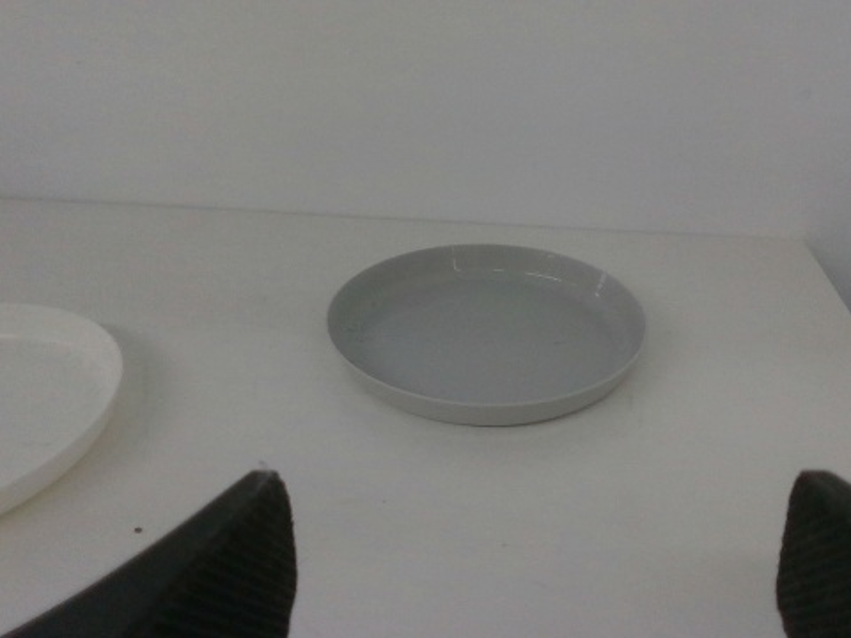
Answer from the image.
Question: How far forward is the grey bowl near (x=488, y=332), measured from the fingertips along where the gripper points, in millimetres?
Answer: 347 mm

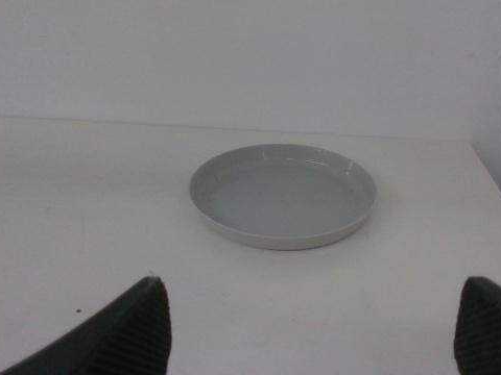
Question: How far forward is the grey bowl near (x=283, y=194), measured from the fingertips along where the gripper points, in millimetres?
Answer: 350 mm

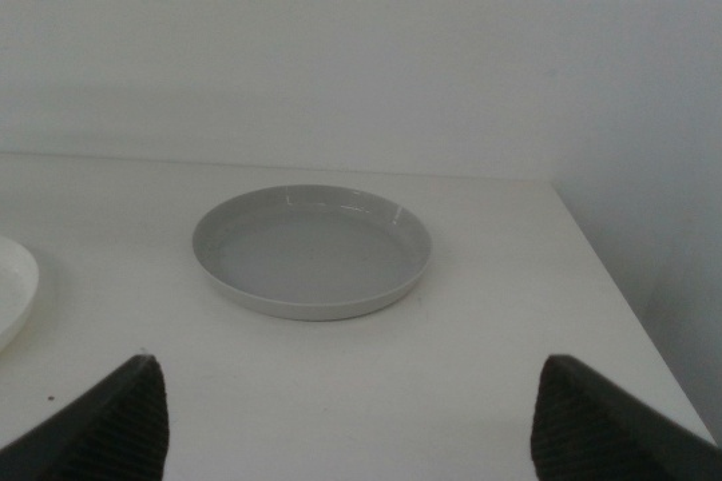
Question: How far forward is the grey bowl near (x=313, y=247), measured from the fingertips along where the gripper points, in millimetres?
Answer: 353 mm

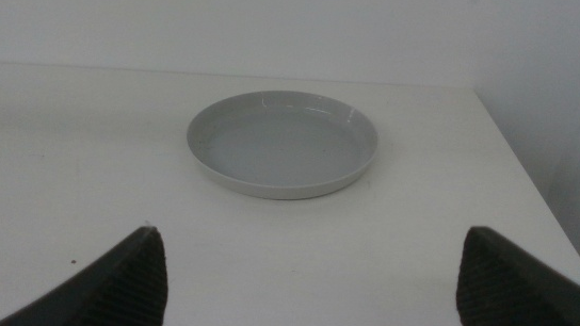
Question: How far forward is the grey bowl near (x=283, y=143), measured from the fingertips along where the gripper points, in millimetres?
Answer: 348 mm

